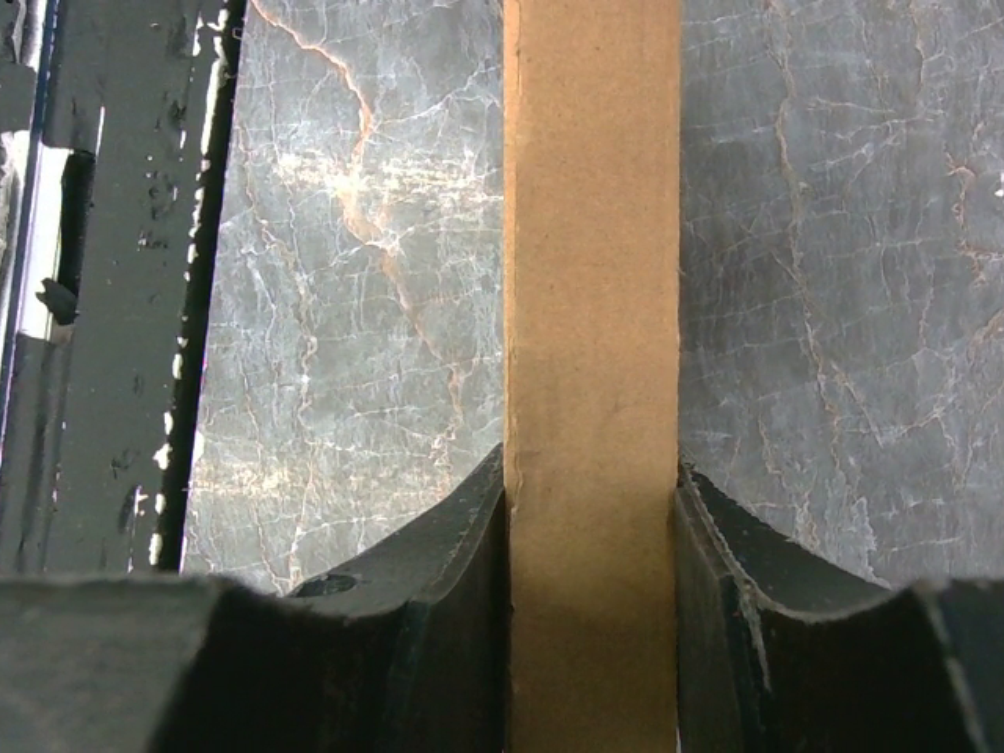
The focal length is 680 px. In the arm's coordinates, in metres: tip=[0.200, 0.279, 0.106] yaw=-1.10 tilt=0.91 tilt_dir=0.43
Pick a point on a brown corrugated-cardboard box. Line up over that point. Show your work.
Brown corrugated-cardboard box: pixel (589, 50)
Spot straight below the gripper: (590, 454)
Offset right in the picture ≈ -0.002 m
Offset up in the picture ≈ 0.067 m
Picture right, in the arm's axes = (cos(yaw), sin(yaw)) = (cos(-1.10), sin(-1.10)) = (0.454, -0.891)
Picture up, in the arm's axes = (-sin(yaw), cos(yaw)) = (0.891, 0.454)
Move = offset right * picture right + offset up * picture up = -0.002 * (0.454, -0.891) + 0.067 * (0.891, 0.454) = (0.059, 0.032) m
Goal = tip + move = (0.200, 0.279) + (0.059, 0.032) = (0.259, 0.311) m
Distance to move = sqrt(0.059^2 + 0.032^2) = 0.067 m
Already lined up (within 0.02 m)? 0.067 >= 0.02, so no
